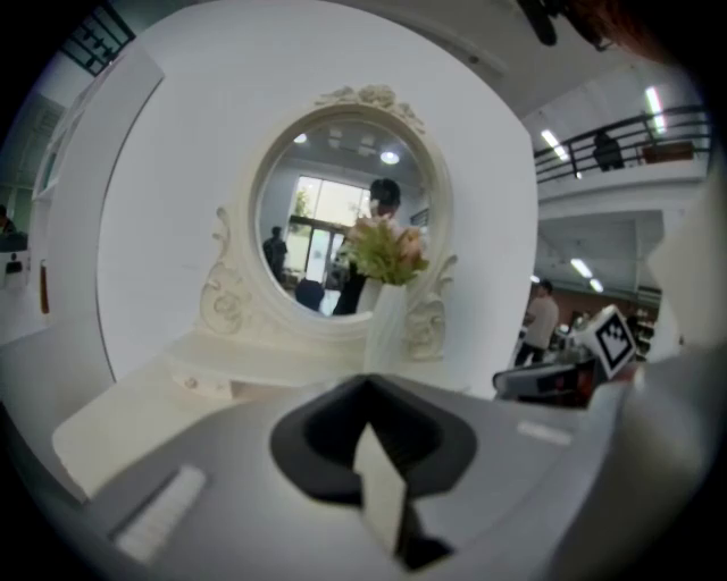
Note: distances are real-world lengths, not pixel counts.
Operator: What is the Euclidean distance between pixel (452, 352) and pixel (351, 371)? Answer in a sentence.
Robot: The Euclidean distance from pixel (452, 352) to pixel (351, 371) measures 37 cm.
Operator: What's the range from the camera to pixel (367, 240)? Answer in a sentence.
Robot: Relative to the camera, pixel (367, 240) sits at a depth of 31 cm.
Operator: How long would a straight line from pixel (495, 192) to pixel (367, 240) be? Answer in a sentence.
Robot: Measured point to point, pixel (495, 192) and pixel (367, 240) are 57 cm apart.
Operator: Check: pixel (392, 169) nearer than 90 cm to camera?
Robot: Yes.
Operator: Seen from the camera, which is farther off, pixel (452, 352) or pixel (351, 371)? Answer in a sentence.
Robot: As for pixel (452, 352) and pixel (351, 371), the farther away is pixel (452, 352).
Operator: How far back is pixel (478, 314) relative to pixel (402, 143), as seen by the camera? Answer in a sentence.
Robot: From the camera, pixel (478, 314) is more distant than pixel (402, 143) by 13 cm.
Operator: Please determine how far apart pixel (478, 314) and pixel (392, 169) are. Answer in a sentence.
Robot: The direct distance between pixel (478, 314) and pixel (392, 169) works out to 54 cm.
